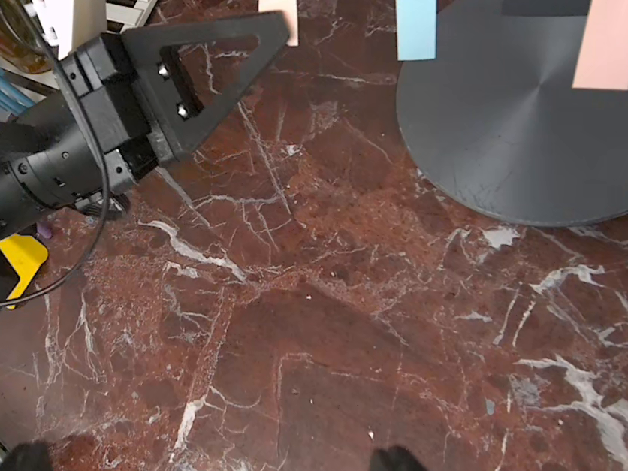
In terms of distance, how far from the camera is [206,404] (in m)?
0.41

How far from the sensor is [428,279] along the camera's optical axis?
1.316 ft

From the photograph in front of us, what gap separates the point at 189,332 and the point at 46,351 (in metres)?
0.16

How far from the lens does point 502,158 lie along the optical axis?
40.0 centimetres

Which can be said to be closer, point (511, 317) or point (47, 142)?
point (47, 142)

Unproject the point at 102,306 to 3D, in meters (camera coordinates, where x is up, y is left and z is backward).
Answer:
(-0.063, 0.201, -0.457)

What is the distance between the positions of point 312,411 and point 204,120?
0.767 feet

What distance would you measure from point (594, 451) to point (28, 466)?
35.2 cm

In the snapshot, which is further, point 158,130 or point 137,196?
point 137,196

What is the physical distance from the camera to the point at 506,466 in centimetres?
36.3

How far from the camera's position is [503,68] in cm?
41.6

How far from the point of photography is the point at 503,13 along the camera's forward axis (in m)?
0.42

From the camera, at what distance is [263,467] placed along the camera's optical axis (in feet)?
1.28

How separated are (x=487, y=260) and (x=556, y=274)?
0.133 ft

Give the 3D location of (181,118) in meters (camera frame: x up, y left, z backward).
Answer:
(0.055, 0.067, -0.242)

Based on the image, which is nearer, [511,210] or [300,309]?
[511,210]

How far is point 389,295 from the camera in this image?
15.90 inches
